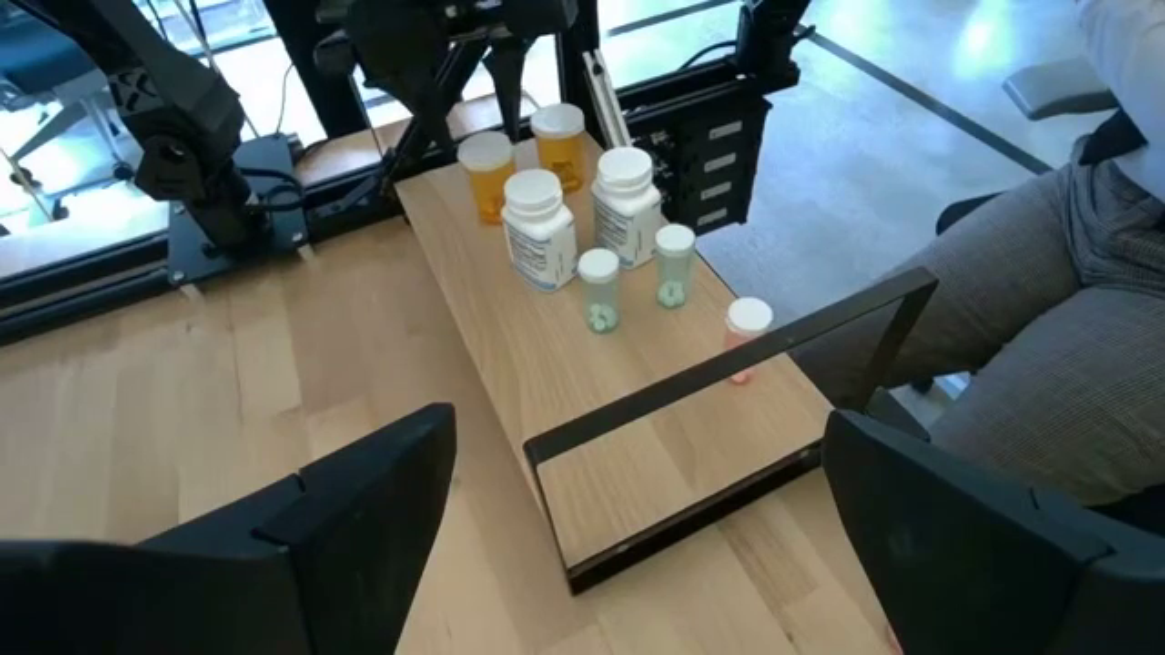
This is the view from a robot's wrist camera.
[request] How long is the white-capped medicine bottle located at x=536, y=215 please (centimeters)? Tell me briefly.
[reply] around 9.0cm
[request] How much is the width of the white-capped medicine bottle located at x=536, y=215 (centimeters)? Answer in a sentence.
[reply] That'd be about 5.1cm.
[request] How far away does the small pink bottle located at x=750, y=315 sit from the point where this was shot (centimeters)? Answer in a sentence.
[reply] The camera is 35.1cm from the small pink bottle located at x=750, y=315.
